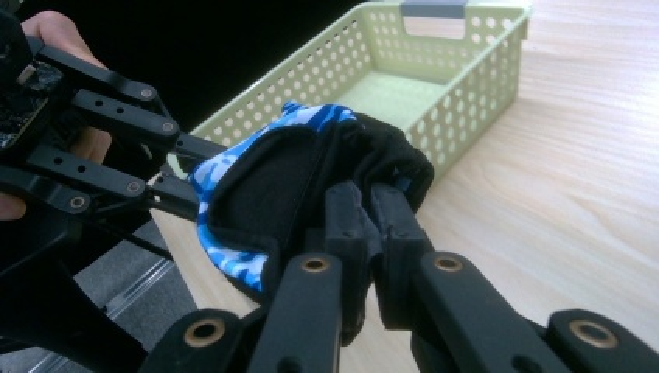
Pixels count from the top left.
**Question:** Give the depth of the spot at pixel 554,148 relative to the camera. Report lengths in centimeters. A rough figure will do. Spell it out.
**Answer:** Twenty-seven centimetres

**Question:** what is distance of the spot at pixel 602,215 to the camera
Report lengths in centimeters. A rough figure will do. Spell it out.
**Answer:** Twenty-two centimetres

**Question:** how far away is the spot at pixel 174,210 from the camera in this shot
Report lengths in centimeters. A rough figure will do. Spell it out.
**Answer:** Seventeen centimetres

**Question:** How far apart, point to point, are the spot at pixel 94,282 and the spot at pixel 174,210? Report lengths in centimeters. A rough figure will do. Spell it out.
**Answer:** One hundred sixty centimetres

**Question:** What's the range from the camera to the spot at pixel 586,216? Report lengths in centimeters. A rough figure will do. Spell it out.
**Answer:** Twenty-three centimetres

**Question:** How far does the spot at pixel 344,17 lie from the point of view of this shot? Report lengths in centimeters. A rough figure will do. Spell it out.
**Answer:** Thirty-nine centimetres

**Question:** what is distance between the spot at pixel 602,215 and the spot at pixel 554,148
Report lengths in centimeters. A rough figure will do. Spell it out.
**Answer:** Seven centimetres

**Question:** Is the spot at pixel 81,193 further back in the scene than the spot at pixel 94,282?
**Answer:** No

